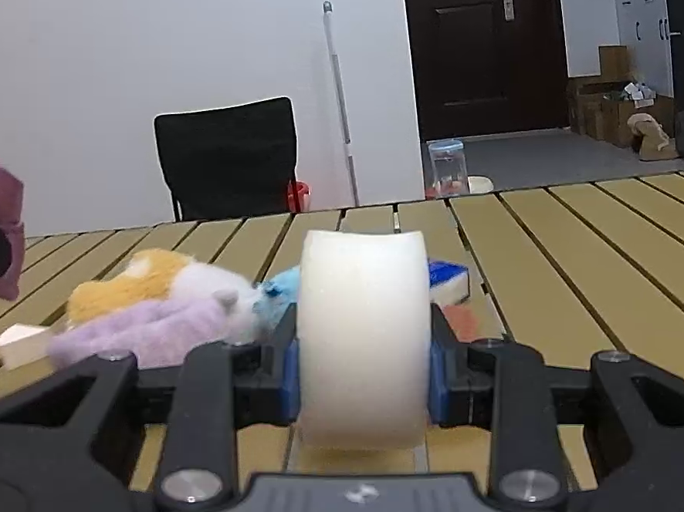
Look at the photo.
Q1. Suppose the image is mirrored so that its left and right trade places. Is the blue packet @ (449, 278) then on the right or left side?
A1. left

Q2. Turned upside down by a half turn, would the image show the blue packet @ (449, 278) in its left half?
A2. yes

